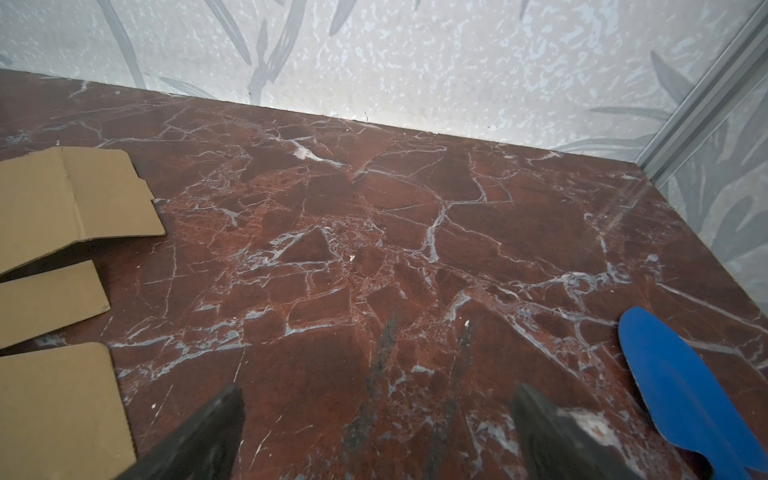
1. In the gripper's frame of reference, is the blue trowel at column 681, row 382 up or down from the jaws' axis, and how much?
68 millimetres down
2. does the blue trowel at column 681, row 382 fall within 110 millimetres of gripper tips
no
